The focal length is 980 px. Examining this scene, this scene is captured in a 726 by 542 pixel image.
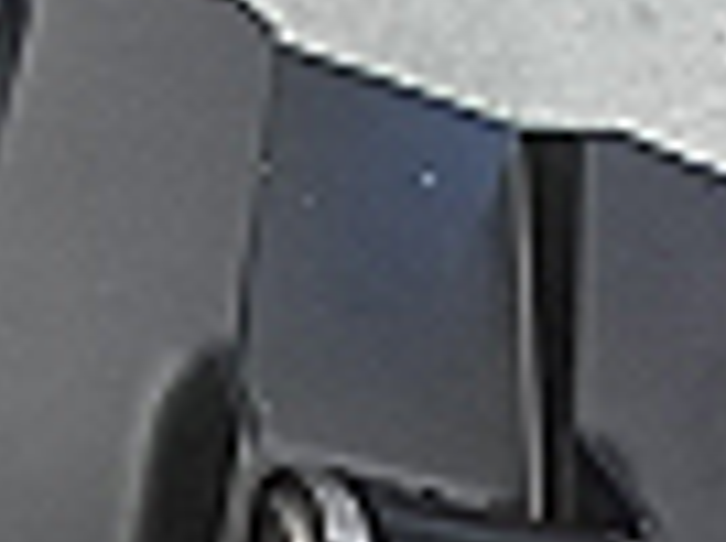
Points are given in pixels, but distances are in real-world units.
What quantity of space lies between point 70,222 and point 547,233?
0.936ft

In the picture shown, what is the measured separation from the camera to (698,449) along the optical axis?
1.856ft

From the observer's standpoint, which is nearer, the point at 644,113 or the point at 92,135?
the point at 92,135

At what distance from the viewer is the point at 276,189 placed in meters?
0.52

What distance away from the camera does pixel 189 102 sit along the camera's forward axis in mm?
465

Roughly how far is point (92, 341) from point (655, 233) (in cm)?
34.1

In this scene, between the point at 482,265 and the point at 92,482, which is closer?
the point at 92,482

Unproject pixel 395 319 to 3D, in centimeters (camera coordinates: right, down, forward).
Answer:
(1.6, 2.6, 53.2)

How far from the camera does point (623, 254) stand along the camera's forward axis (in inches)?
22.81

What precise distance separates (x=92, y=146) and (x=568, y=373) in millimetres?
279

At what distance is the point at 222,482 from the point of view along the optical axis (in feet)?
1.31

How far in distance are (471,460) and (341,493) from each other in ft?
0.55

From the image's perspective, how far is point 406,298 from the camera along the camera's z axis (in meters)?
0.54

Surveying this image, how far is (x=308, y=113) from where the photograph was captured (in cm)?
55.2

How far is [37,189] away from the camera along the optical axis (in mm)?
418

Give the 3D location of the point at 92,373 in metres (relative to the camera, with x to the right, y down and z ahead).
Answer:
(-0.115, 0.044, 0.404)

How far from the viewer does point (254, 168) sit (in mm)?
472

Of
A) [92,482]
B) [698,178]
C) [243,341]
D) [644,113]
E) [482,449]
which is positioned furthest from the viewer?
[644,113]

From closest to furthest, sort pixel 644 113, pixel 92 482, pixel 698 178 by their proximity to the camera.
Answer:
pixel 92 482, pixel 698 178, pixel 644 113

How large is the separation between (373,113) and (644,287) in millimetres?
180

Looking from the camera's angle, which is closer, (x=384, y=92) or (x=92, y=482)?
(x=92, y=482)

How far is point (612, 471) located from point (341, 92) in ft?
0.83

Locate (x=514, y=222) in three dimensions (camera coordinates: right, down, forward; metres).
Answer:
(0.086, -0.028, 0.600)
